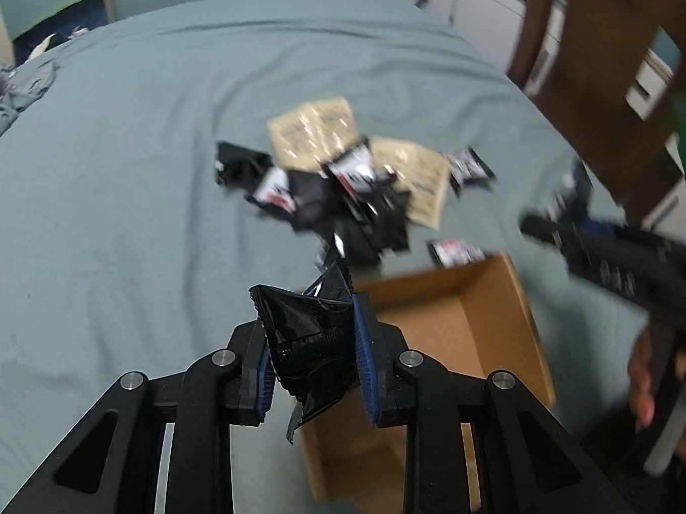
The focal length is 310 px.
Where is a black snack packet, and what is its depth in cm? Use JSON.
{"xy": [242, 167], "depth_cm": 29.7}
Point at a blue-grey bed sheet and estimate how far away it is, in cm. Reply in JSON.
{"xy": [92, 253], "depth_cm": 25.2}
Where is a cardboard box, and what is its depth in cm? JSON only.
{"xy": [468, 316], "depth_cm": 25.0}
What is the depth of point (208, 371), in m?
0.07
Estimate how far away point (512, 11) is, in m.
0.84
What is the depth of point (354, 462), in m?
0.18
